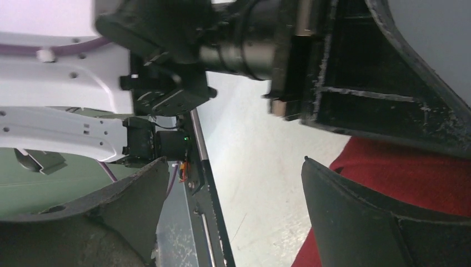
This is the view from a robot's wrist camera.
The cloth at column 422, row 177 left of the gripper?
No.
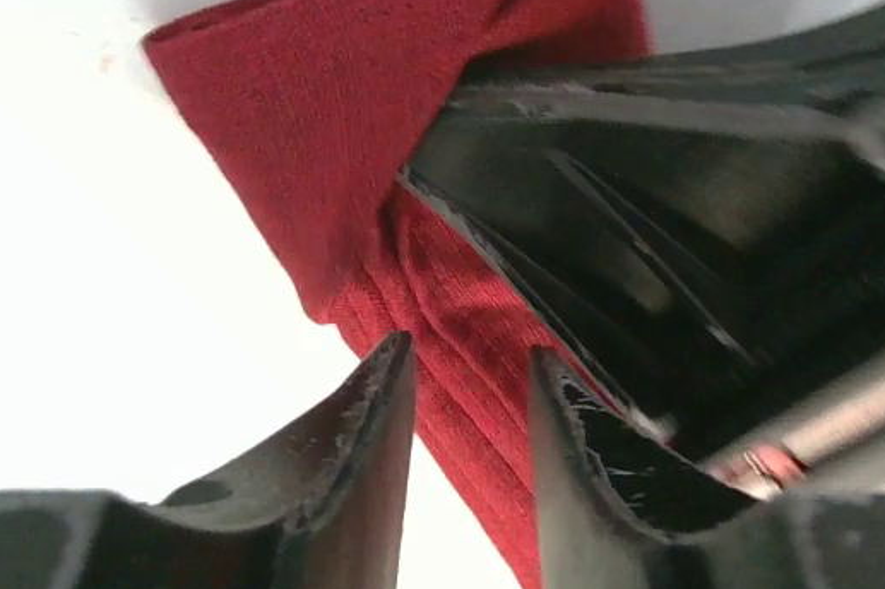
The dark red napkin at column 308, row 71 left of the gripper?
Yes.
